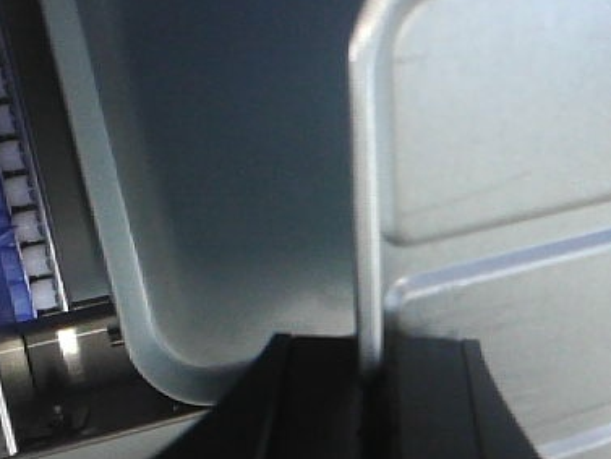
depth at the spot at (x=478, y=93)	12.5cm
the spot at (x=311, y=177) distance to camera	30.7cm
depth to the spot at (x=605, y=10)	12.8cm
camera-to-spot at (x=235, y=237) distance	29.9cm
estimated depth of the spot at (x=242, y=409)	9.5cm
